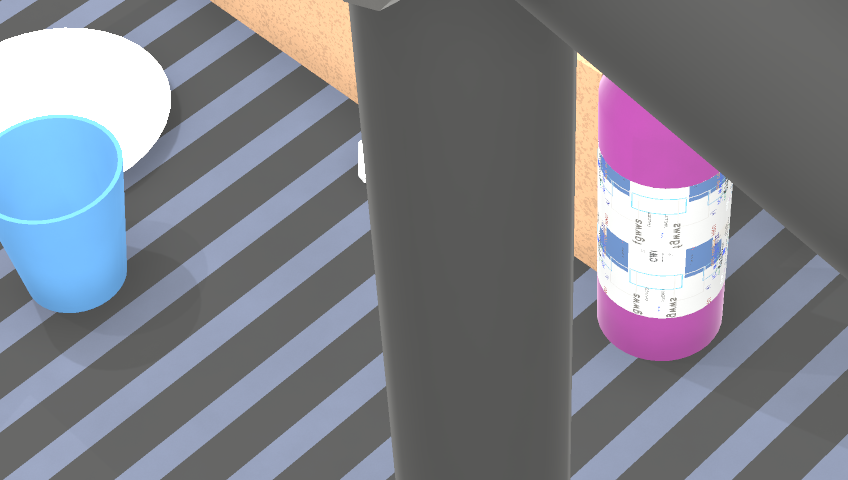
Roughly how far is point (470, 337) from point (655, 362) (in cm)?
56.9

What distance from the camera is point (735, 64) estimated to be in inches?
18.54

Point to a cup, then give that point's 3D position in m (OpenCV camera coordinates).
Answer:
(56, 186), at (-0.230, -0.034, 1.284)

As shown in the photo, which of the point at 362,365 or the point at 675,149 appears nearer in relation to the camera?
the point at 675,149

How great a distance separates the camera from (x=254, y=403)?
3.997ft

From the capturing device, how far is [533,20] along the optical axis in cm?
57.0

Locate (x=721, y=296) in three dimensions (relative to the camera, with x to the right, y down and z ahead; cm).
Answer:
(17.6, 3.3, 121.2)

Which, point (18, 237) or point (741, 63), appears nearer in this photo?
point (741, 63)

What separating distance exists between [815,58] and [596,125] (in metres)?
0.72

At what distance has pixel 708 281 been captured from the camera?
1.18 m

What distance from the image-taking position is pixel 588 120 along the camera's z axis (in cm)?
118.1

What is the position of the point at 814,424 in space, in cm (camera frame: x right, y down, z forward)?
(22.6, 10.7, 118.4)

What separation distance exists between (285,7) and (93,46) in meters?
0.14

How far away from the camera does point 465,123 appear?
0.59m

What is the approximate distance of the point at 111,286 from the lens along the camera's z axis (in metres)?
1.27

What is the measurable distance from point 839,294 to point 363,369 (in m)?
0.29

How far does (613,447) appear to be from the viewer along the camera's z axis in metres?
1.18

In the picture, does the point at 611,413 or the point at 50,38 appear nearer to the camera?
the point at 611,413
